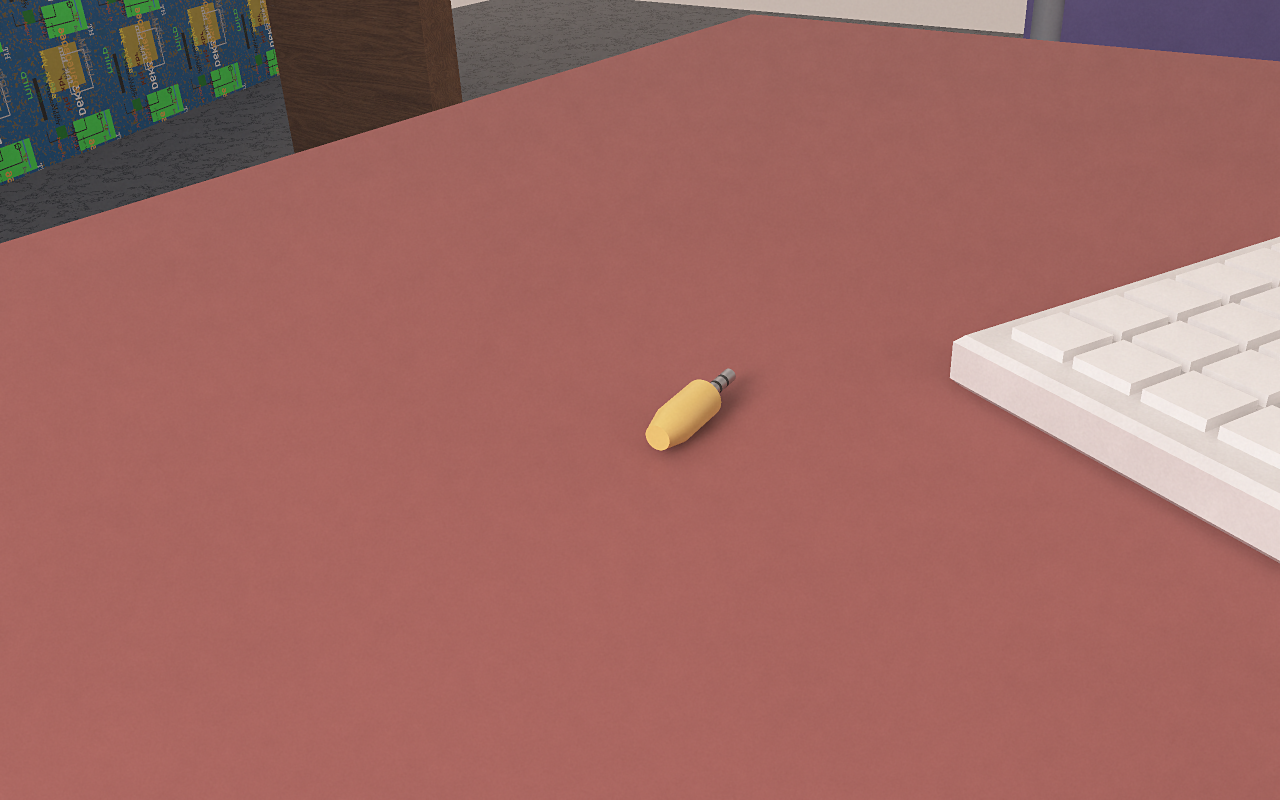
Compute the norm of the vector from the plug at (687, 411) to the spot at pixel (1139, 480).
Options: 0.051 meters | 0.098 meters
0.098 meters

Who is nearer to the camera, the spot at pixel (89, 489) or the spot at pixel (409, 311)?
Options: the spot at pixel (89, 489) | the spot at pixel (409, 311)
the spot at pixel (89, 489)

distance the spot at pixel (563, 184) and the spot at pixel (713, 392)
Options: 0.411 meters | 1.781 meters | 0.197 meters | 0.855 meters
0.197 meters

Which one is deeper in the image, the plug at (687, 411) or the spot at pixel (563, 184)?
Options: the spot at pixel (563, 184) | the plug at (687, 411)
the spot at pixel (563, 184)

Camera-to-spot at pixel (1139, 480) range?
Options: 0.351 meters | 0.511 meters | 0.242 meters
0.242 meters

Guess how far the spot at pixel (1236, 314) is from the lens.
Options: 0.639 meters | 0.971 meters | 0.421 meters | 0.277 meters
0.277 meters

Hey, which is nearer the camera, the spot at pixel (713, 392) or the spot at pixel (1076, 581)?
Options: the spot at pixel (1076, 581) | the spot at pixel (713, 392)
the spot at pixel (1076, 581)

